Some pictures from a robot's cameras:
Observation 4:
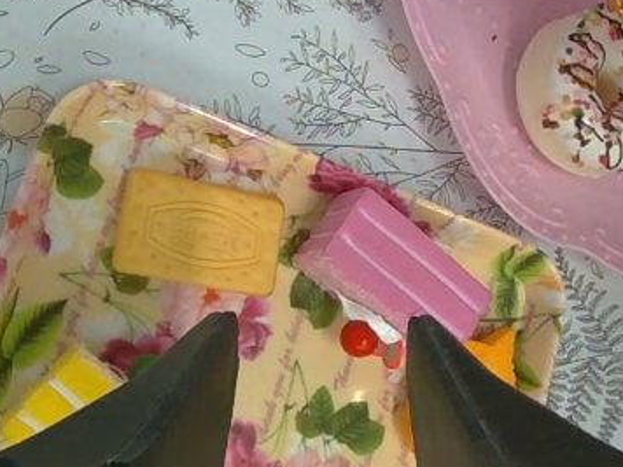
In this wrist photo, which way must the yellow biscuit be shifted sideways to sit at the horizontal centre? right
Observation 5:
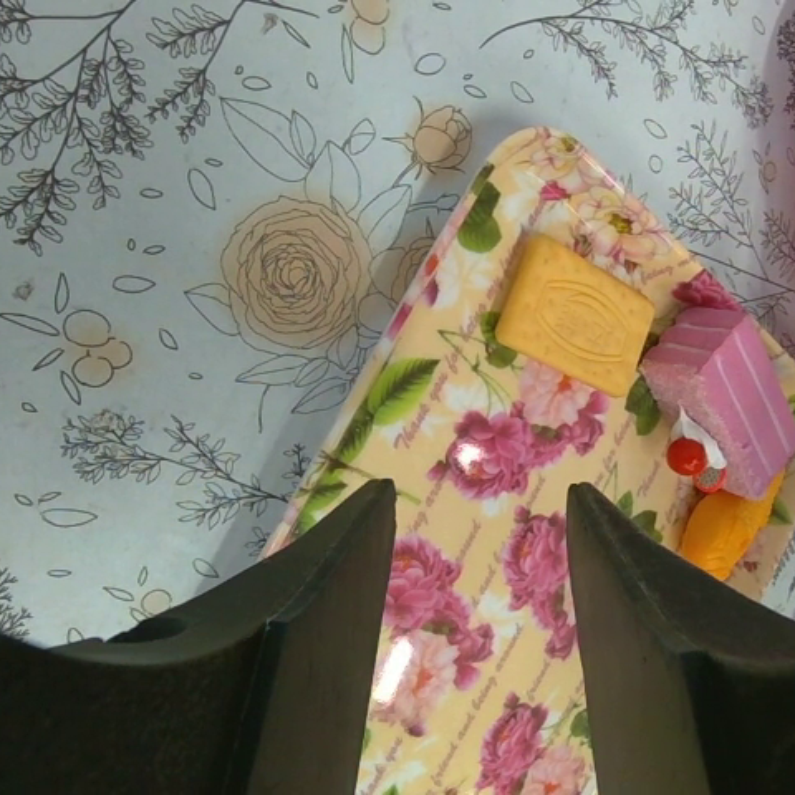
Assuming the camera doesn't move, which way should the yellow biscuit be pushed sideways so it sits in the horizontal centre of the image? left
